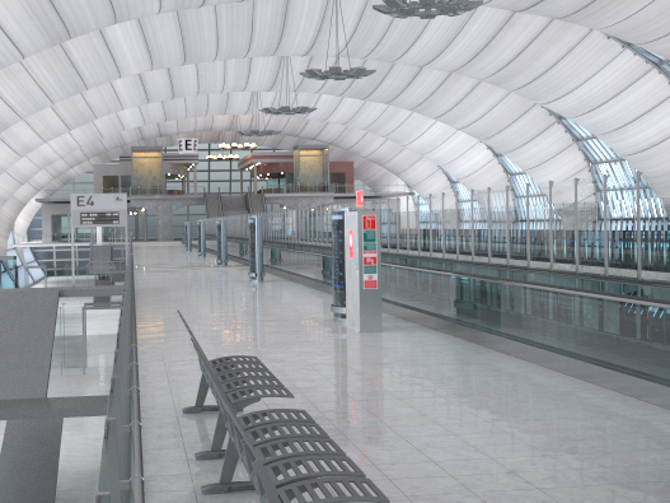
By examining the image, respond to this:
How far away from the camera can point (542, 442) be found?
27.7 ft

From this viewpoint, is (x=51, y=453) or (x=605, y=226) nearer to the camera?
(x=605, y=226)

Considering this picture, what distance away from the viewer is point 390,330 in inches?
677

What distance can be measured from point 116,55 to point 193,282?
32632mm

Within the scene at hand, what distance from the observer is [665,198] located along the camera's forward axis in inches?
520

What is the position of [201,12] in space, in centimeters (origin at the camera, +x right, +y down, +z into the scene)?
(-720, -1288, 6028)

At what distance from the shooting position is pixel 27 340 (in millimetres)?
27237

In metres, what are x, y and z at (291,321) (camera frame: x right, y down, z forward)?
(-0.73, 1.18, 19.04)

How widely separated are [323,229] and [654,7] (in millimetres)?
21225

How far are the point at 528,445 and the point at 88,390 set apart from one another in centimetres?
3942

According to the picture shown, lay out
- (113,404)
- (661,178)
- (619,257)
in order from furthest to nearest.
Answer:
(619,257) > (661,178) > (113,404)

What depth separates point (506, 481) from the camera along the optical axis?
7186 mm

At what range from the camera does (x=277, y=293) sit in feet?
87.6

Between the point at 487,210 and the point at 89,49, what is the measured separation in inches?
1774

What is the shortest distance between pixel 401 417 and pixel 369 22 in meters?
55.6

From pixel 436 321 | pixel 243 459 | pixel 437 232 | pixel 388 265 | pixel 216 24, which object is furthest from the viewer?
pixel 216 24

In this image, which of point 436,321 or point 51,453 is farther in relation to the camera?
point 51,453

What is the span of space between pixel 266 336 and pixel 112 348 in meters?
46.5

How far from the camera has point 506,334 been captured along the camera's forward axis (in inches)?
561

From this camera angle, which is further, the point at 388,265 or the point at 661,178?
the point at 388,265

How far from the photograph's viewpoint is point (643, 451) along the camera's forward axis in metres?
8.06

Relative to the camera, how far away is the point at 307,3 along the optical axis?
61.1 meters

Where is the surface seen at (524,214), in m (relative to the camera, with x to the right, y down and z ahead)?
(2.99, -0.59, 17.91)
